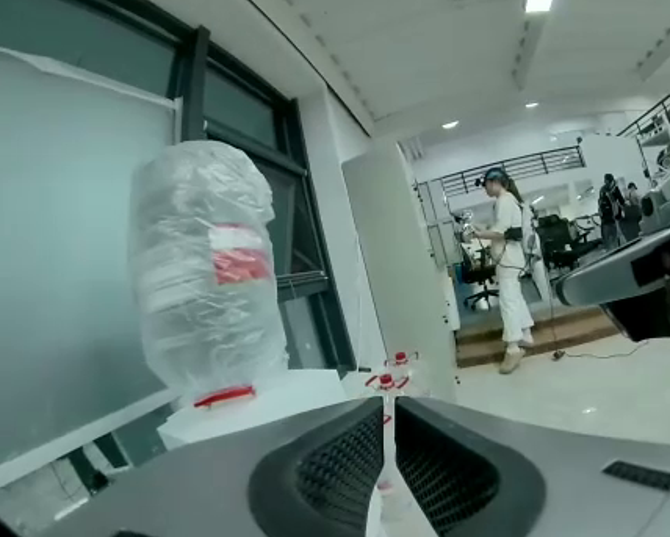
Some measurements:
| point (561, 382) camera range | 1.1 m |
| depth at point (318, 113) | 1.8 m |
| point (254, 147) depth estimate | 1.3 m |
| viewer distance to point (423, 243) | 1.4 m |
